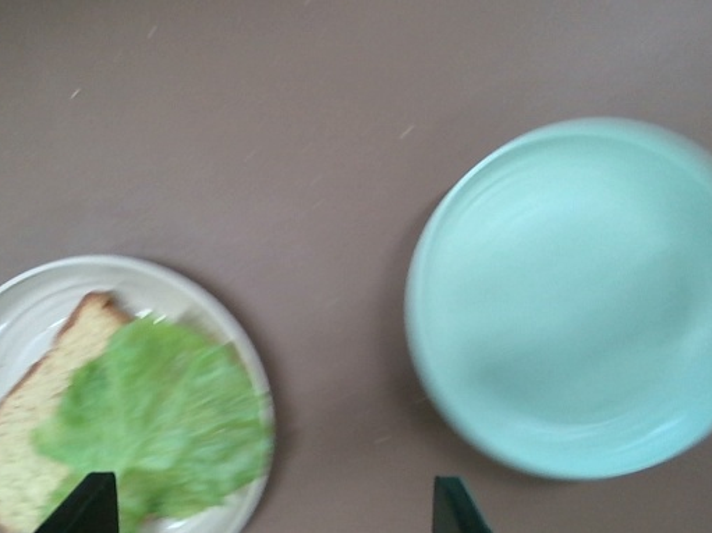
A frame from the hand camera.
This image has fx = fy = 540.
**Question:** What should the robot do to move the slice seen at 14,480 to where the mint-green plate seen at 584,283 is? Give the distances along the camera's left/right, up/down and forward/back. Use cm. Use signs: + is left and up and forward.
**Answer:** [-33.2, 11.4, 1.2]

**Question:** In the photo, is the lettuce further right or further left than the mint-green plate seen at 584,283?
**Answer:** left

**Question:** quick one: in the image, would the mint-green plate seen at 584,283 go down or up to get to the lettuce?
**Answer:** down

